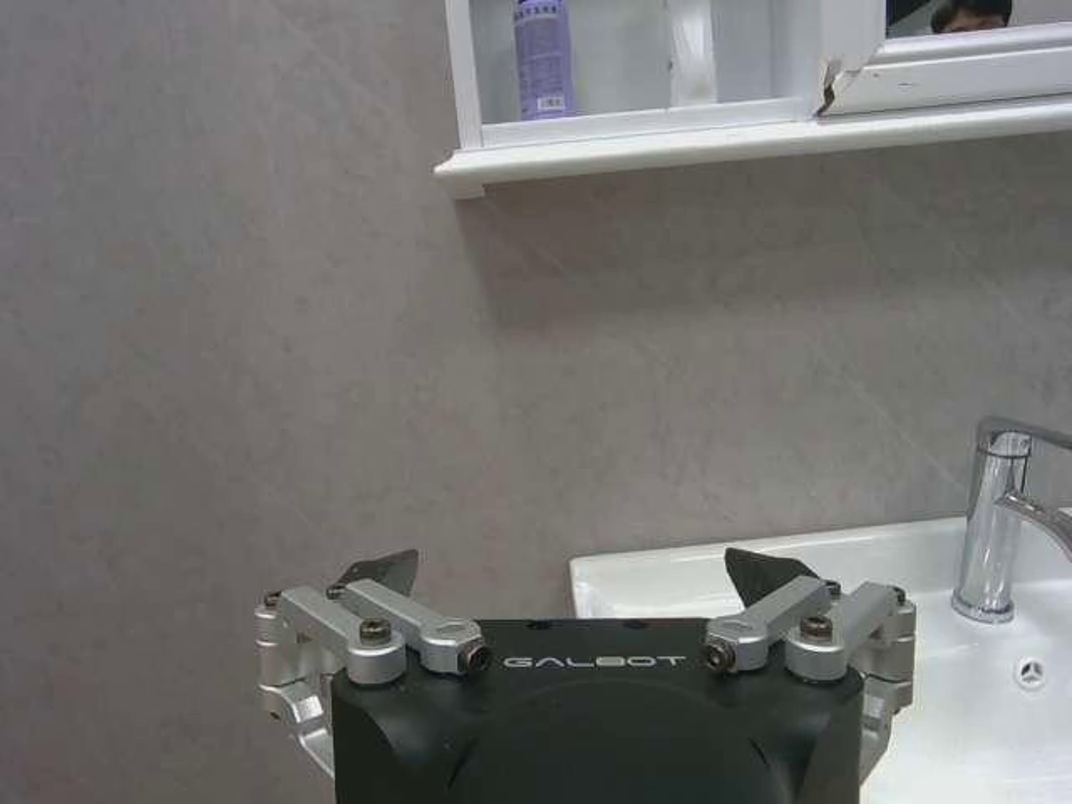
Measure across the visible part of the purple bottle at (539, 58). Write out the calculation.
Actual size ~ 4.1 cm
Edges: (519, 60), (570, 57)
Size in pixels = sqrt((570 - 519)**2 + (60 - 57)**2) = 51 px
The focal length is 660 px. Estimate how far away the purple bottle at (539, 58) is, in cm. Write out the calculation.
Depth = focal length * actual size / size in pixels = 660 * 4.1 / 51 = 53.1 cm
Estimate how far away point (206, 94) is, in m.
0.59
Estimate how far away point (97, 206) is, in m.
0.61
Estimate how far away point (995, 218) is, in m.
0.63
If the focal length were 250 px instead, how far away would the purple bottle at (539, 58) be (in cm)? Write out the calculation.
Depth = focal length * actual size / size in pixels = 250 * 4.1 / 51 = 20.1 cm
